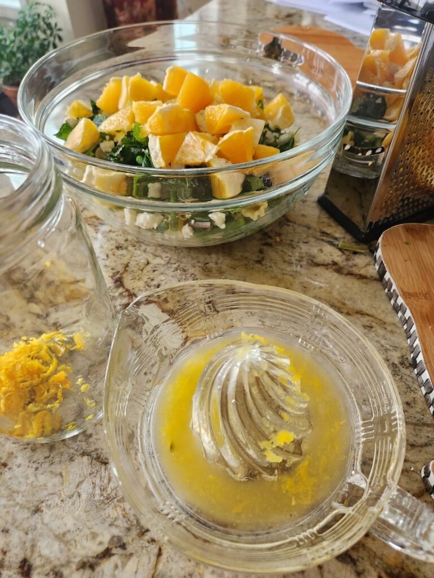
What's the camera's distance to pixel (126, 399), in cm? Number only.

36.4

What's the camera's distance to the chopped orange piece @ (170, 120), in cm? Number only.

42.1

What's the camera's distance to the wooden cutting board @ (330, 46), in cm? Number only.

70.0

